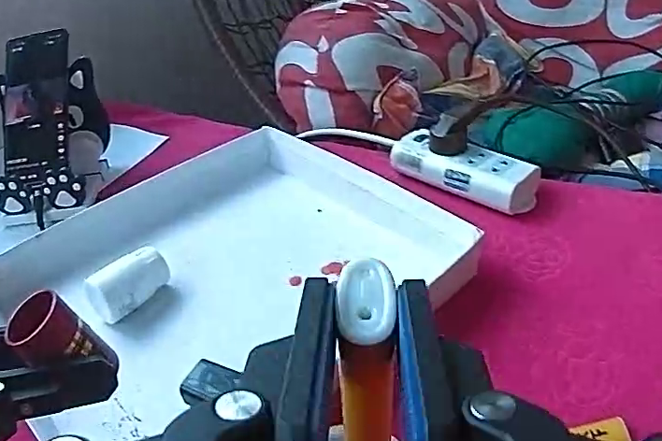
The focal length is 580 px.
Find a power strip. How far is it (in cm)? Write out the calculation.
Location: (463, 171)
Edge pixels: (391, 149), (536, 194)
Apparent size = sqrt((536 - 391)^2 + (194 - 149)^2) = 152 px
Real size ≈ 13.5 cm
Depth = focal length * real size / apparent size = 580 * 13.5 / 152 = 51.5 cm
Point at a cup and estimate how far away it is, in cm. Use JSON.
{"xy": [48, 331], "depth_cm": 18.0}
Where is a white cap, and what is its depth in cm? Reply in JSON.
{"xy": [368, 304], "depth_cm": 11.7}
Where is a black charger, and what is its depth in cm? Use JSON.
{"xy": [209, 378], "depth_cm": 30.7}
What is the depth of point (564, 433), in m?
0.070
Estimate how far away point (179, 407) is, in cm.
31.0
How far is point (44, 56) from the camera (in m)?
0.506
